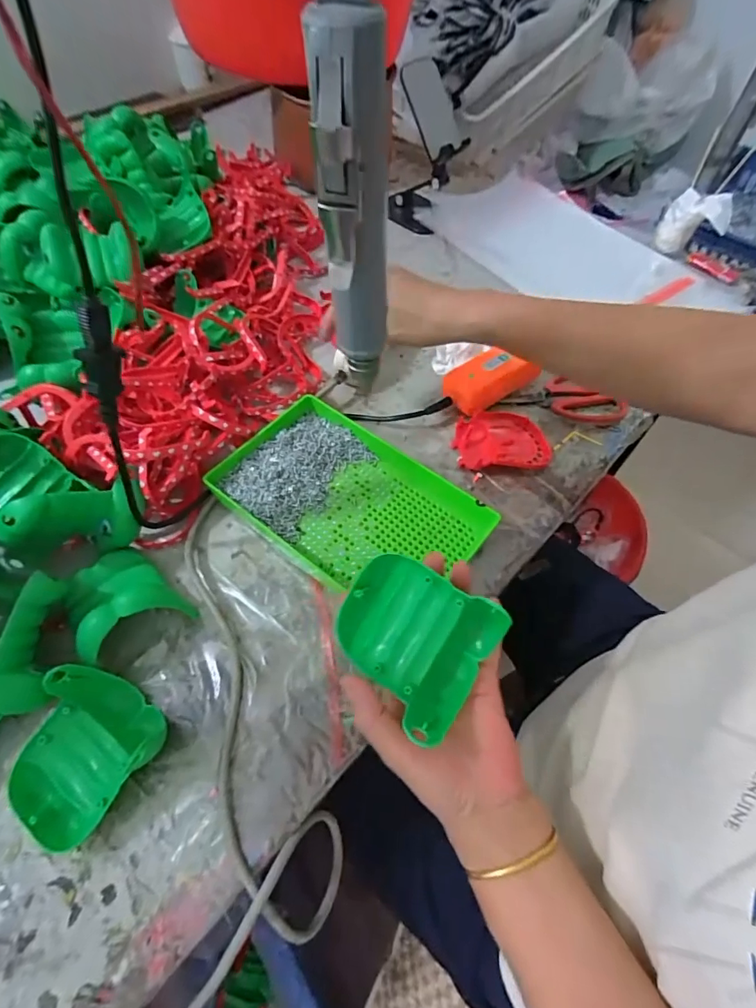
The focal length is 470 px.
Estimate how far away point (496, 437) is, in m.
0.49
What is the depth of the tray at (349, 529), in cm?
45.0
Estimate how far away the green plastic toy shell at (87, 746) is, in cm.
32.3
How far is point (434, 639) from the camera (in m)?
0.28
